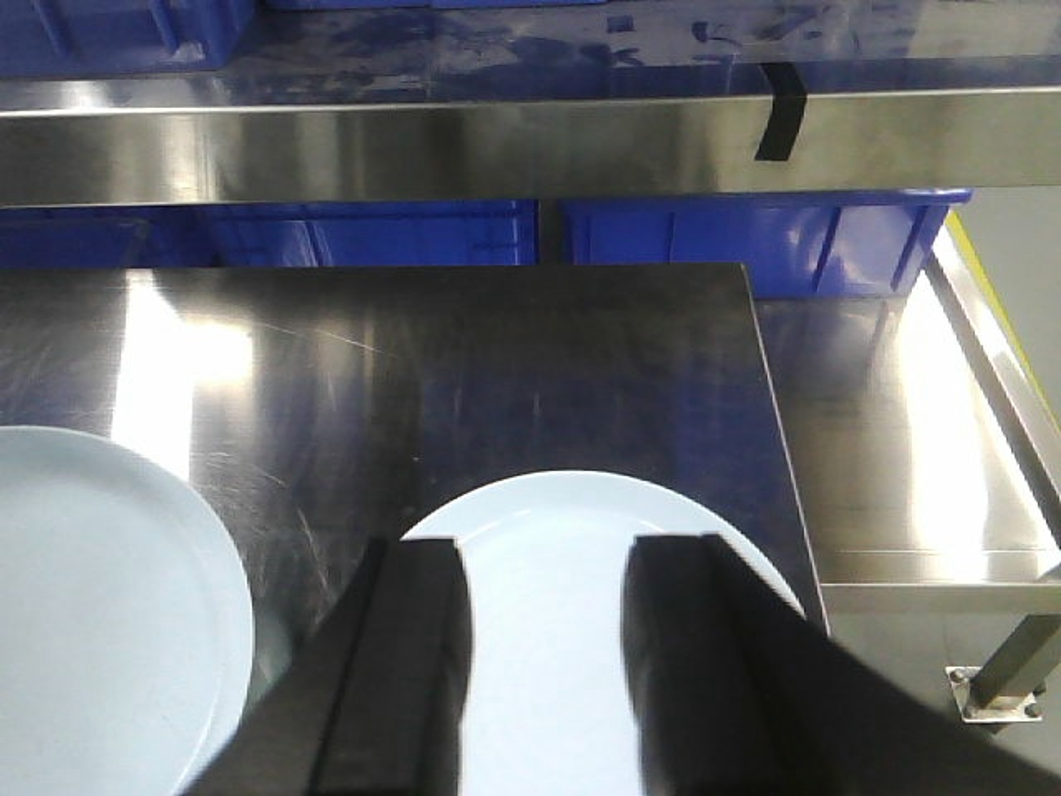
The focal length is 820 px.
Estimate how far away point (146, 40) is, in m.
0.505
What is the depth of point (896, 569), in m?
0.790
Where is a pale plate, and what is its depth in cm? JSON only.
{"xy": [542, 538], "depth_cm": 35.7}
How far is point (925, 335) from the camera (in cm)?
102.0
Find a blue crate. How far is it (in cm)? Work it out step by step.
Location: (382, 232)
Edges: (213, 235), (534, 232)
Apparent size = sqrt((534 - 213)**2 + (235 - 232)**2) = 321 px
Real size ~ 37.9 cm
Distance from the camera = focal length * real size / apparent size = 820 * 37.9 / 321 = 96.8 cm
